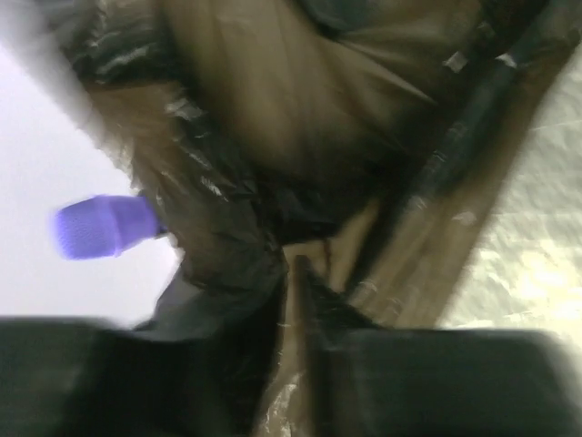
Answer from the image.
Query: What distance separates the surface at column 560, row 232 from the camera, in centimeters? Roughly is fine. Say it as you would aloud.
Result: Thirty centimetres
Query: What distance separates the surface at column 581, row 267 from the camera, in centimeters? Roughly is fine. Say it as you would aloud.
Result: Twenty-nine centimetres
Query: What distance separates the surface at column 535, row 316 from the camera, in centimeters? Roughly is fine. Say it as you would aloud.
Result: Thirty-two centimetres
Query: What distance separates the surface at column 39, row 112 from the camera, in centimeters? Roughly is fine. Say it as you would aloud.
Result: Fifty-one centimetres
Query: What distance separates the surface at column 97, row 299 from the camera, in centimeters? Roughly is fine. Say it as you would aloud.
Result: Forty-nine centimetres
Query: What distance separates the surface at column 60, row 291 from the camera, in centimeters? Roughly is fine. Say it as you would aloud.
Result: Forty-six centimetres
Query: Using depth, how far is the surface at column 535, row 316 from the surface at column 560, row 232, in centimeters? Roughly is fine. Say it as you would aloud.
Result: Eight centimetres
